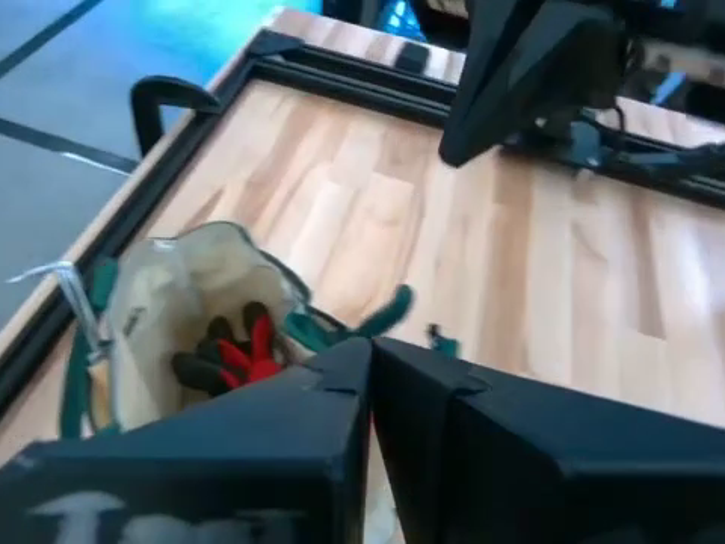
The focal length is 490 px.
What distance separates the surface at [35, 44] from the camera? Close to 1902 mm.
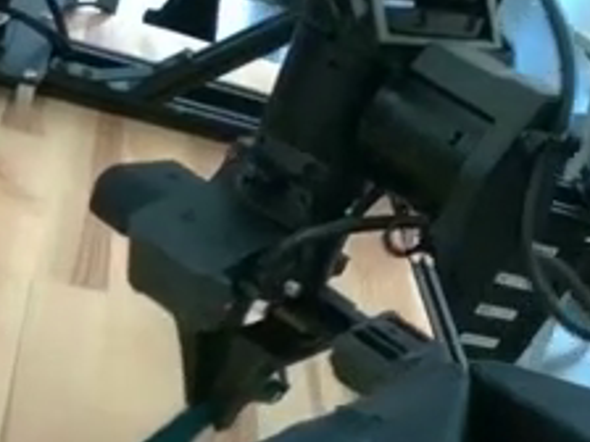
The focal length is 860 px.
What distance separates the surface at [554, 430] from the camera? Close to 75 mm.
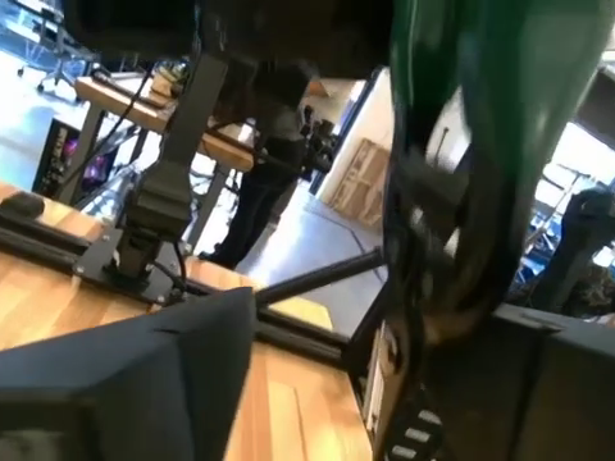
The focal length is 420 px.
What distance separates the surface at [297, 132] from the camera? Close to 1880 mm.
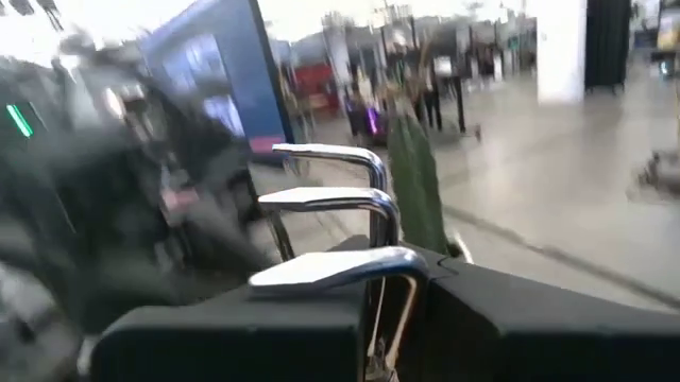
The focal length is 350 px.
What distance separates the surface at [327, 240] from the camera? Close to 2840 mm.
